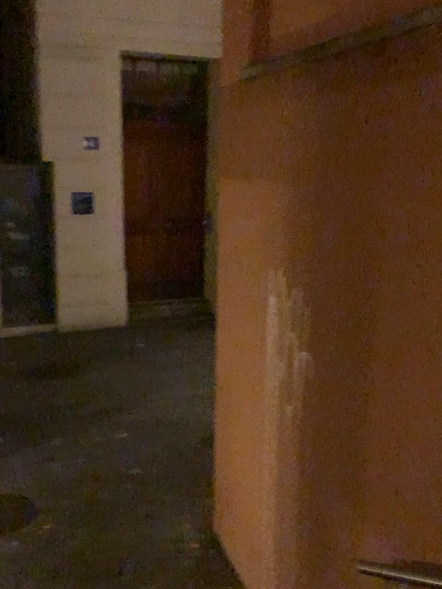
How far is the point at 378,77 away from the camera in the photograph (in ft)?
7.34

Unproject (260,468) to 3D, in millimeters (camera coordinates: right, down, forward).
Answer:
(177, 783, 3394)

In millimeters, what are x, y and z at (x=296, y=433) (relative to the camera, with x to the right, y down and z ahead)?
(290, 537, 2929)

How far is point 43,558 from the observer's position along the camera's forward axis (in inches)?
159

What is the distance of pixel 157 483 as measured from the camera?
16.3 ft

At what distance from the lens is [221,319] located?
376 centimetres

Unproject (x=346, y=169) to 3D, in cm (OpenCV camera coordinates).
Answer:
(40, -40, 246)

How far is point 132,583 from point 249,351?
1.35 m

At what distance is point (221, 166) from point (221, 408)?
4.01ft

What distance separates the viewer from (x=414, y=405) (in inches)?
82.8

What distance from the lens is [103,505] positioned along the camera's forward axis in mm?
4671

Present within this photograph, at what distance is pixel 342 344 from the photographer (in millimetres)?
2532

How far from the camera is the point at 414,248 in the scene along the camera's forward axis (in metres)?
2.08

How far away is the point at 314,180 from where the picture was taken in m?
2.70

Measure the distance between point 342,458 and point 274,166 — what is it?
1223 millimetres
